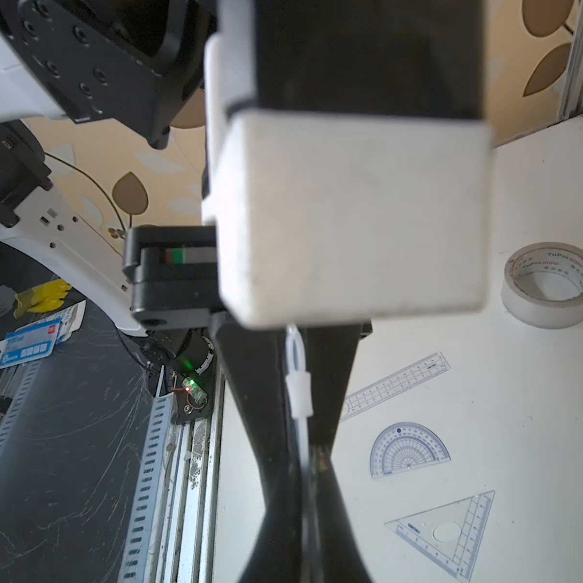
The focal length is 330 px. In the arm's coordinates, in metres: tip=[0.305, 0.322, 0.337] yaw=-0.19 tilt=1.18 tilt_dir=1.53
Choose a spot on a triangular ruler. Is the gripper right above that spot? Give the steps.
Triangular ruler: pixel (443, 531)
Spot straight below the gripper: (406, 546)
Offset right in the picture ≈ 0.039 m
Offset up in the picture ≈ 0.011 m
Picture right, in the arm's axes = (cos(yaw), sin(yaw)) = (cos(-0.19), sin(-0.19)) = (0.982, -0.189)
Picture up, in the arm's axes = (-sin(yaw), cos(yaw)) = (0.189, 0.982)
Move = offset right · picture right + offset up · picture up = 0.039 · (0.982, -0.189) + 0.011 · (0.189, 0.982) = (0.040, 0.003) m
New position = tip + move = (0.305, 0.322) + (0.040, 0.003) = (0.345, 0.325) m
Length of the move = √(0.040² + 0.003²) = 0.040 m
Lined up (within 0.02 m)? 0.040 ≥ 0.02, so no
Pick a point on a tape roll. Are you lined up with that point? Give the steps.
Tape roll: pixel (544, 306)
Spot straight below the gripper: (406, 546)
Offset right in the picture ≈ 0.199 m
Offset up in the picture ≈ 0.205 m
Picture right, in the arm's axes = (cos(yaw), sin(yaw)) = (cos(-0.19), sin(-0.19)) = (0.982, -0.189)
Picture up, in the arm's axes = (-sin(yaw), cos(yaw)) = (0.189, 0.982)
Move = offset right · picture right + offset up · picture up = 0.199 · (0.982, -0.189) + 0.205 · (0.189, 0.982) = (0.234, 0.164) m
New position = tip + move = (0.305, 0.322) + (0.234, 0.164) = (0.539, 0.486) m
Length of the move = √(0.234² + 0.164²) = 0.286 m
Lined up (within 0.02 m)? 0.286 ≥ 0.02, so no
